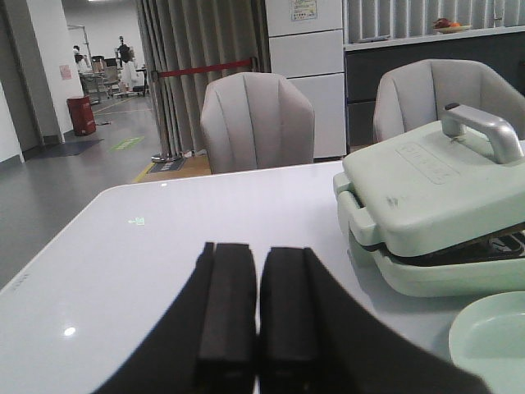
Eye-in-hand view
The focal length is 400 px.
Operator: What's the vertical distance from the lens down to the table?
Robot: 0.268 m
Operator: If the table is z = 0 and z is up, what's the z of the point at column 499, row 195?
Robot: 0.122 m
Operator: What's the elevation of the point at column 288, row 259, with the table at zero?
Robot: 0.212 m
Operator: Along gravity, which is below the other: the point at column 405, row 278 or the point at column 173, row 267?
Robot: the point at column 173, row 267
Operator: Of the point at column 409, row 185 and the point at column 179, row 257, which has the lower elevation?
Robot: the point at column 179, row 257
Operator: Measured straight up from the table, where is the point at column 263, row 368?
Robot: 0.210 m
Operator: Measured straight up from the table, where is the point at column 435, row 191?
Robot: 0.115 m
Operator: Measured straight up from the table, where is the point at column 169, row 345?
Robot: 0.220 m
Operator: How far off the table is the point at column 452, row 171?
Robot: 0.125 m
